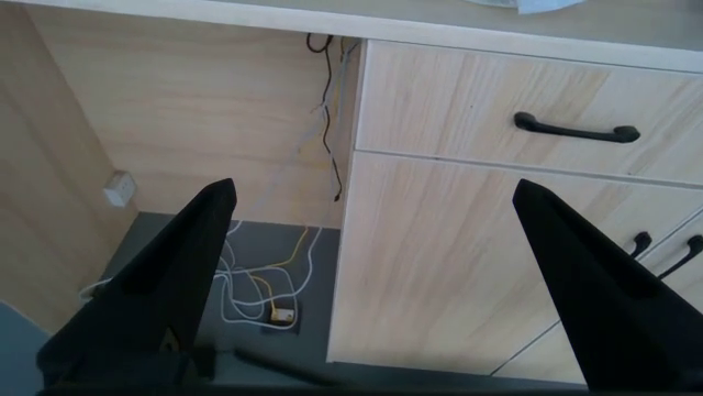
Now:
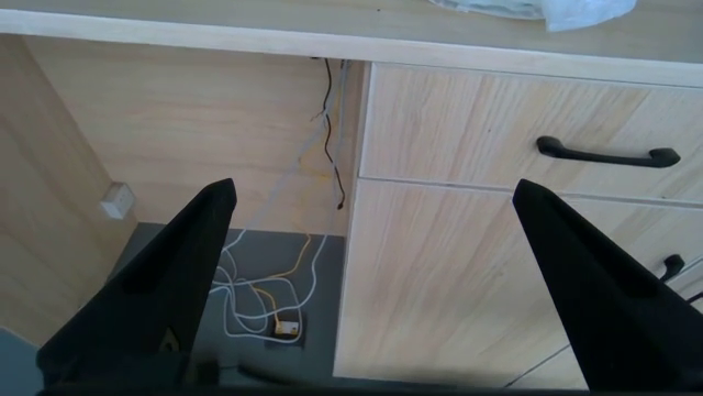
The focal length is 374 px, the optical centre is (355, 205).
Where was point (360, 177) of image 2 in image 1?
[356, 150]
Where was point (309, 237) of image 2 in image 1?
[305, 228]
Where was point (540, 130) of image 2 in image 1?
[517, 106]
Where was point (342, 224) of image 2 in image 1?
[337, 215]
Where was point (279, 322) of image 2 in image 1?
[275, 309]
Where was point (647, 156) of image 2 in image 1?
[612, 132]
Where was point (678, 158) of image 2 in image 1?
[638, 134]
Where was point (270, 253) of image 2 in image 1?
[268, 243]
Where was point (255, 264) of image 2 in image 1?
[253, 254]
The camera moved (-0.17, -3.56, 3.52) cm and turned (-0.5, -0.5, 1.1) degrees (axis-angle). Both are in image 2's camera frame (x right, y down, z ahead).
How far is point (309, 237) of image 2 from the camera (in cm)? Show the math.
In image 1: (305, 228)
Lens distortion: small
Corrected for the turn = (305, 228) rotated by (0.5, 0.5, -1.1) degrees = (309, 226)
Disparity in y = 226 - 237 = -11 px
Pixels from centre = 226 - 205 = 21 px
Depth = (focal length * move down - pixels from centre * move ahead) / disparity = (374 * (-3.56) - 21 * 3.52) / (-11) = (-1331.44 - 73.92) / (-11) = -1405.36 / (-11) = 127.8 cm
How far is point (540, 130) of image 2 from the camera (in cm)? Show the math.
In image 1: (517, 106)
Lens distortion: small
Corrected for the turn = (517, 106) rotated by (0.5, 0.5, -1.1) degrees = (519, 99)
Disparity in y = 99 - 130 = -31 px
Pixels from centre = 99 - 205 = -106 px
Depth = (focal length * move down - pixels from centre * move ahead) / disparity = (374 * (-3.56) - (-106) * 3.52) / (-31) = (-1331.44 - (-373.12)) / (-31) = -958.32 / (-31) = 30.9 cm
